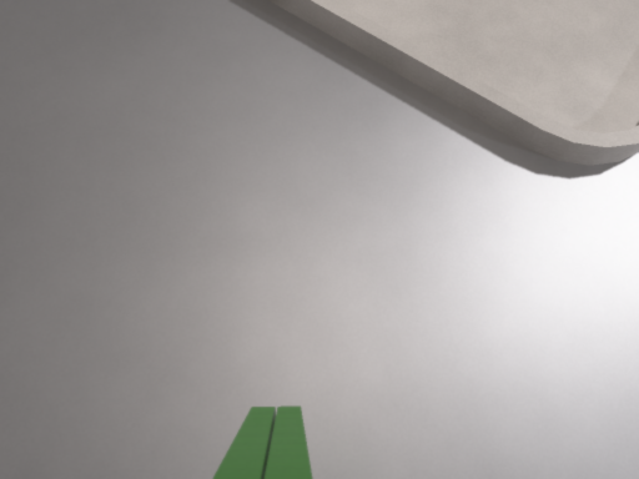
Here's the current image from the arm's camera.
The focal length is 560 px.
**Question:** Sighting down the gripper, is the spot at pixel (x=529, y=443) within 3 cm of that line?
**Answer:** no

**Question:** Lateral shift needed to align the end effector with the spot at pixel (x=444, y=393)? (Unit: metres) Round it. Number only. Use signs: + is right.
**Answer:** 0.05

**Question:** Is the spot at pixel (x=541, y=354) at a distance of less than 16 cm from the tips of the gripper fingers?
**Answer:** yes

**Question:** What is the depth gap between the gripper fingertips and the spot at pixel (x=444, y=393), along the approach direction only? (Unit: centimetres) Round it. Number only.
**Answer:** 4

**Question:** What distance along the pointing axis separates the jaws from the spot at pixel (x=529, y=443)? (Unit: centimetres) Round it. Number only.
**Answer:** 3

